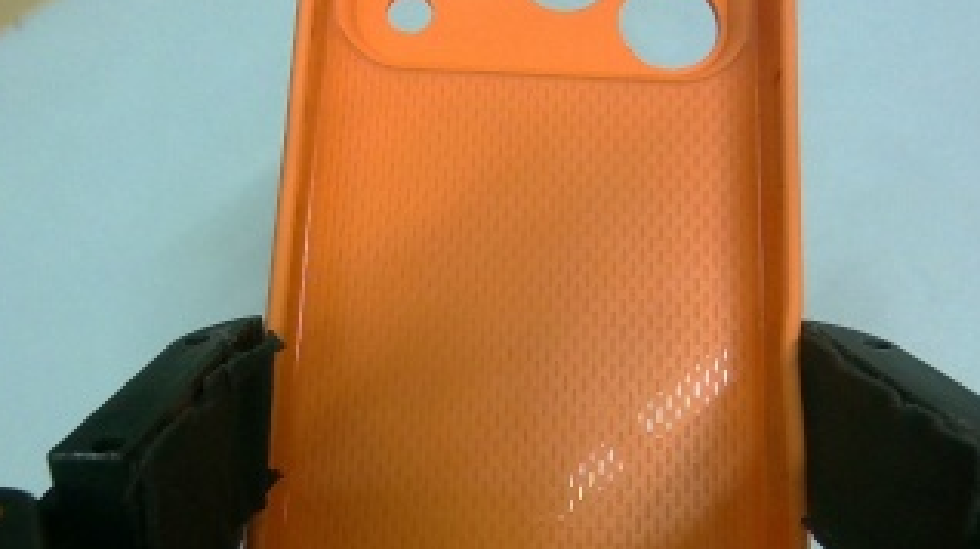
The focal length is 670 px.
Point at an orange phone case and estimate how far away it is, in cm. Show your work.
Pixel: (528, 544)
Edges: (281, 336), (796, 336)
Apparent span = 796 - 281 = 515 px
Real span ~ 6.8 cm
Depth = focal length * real span / apparent span = 670 * 6.8 / 515 = 8.8 cm
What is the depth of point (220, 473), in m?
0.08
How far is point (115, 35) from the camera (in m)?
0.25
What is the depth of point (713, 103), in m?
0.10
